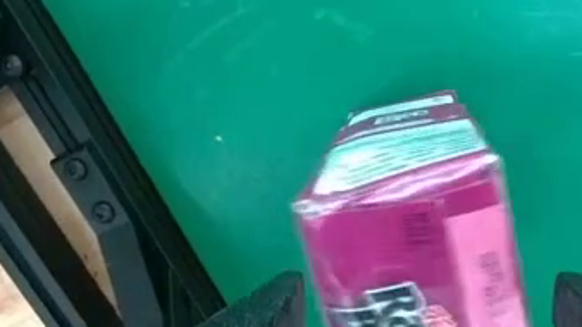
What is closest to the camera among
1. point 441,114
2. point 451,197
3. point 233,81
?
point 451,197

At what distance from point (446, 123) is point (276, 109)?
4.22 inches

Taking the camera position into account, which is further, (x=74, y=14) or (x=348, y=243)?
(x=74, y=14)

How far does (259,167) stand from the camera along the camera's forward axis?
0.243m

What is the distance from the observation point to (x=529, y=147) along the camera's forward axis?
8.40 inches

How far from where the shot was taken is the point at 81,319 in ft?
0.845

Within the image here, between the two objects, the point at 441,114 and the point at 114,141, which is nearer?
the point at 441,114

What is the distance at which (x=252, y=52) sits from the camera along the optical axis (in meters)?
0.229

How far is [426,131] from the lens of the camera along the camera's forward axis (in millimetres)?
128

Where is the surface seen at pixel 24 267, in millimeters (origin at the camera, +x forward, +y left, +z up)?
(262, 115, -46)

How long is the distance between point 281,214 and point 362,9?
0.303 ft

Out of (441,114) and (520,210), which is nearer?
(441,114)

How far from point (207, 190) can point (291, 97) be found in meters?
0.057

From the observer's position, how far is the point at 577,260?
222 mm

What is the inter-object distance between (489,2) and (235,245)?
148 mm

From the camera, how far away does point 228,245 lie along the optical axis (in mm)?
257

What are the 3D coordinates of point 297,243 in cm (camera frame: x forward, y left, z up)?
(24.9, -0.3, -3.6)

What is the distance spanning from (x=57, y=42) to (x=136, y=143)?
4.9 cm

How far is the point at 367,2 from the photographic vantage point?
21.3cm

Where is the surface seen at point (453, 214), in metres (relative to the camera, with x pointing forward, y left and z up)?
(0.098, -0.030, -0.009)

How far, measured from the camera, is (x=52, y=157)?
25.3cm

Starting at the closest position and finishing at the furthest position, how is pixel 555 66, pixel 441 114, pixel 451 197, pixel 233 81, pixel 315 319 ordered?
pixel 451 197 < pixel 441 114 < pixel 555 66 < pixel 233 81 < pixel 315 319

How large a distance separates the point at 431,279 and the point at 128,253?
0.175m
